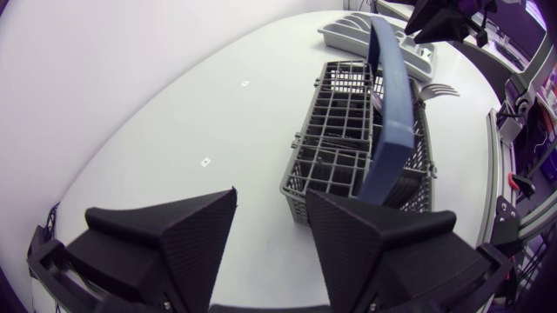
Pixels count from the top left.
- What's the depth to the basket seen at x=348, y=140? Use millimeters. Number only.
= 191
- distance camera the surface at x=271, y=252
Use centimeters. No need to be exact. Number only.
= 24
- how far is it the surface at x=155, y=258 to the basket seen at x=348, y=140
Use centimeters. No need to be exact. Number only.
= 19
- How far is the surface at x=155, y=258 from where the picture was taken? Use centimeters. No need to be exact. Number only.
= 4
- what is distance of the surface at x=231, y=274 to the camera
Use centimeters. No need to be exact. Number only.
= 23
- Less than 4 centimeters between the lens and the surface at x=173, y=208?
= no
